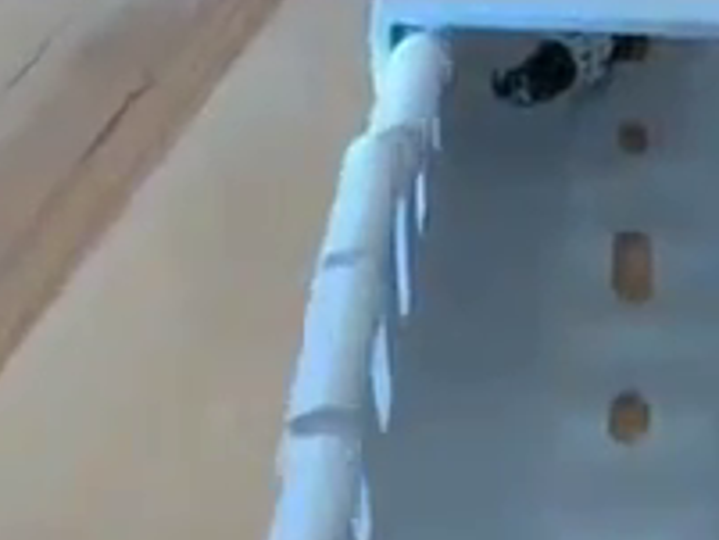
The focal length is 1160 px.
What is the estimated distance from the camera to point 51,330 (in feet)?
0.49

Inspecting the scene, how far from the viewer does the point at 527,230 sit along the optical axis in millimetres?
143

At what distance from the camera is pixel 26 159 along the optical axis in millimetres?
173

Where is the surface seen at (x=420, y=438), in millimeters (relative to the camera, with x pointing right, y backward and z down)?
(7, -125, 18)

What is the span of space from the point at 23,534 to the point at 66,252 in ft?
0.14

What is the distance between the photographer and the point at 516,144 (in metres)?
0.15

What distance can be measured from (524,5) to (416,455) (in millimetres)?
48

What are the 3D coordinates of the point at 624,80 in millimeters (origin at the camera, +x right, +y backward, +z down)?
(37, -160, -26)

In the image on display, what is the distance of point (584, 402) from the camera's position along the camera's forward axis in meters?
0.12

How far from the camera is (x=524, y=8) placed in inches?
4.11

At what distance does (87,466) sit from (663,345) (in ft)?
0.22

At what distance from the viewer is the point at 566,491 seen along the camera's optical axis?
118 millimetres

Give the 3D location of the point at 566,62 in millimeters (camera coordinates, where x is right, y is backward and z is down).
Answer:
(28, -158, -27)

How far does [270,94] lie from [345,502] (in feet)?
0.35

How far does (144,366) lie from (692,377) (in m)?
0.07

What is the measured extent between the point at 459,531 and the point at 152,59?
9.8 cm

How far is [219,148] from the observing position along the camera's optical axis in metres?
0.17

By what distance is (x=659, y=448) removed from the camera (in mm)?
120
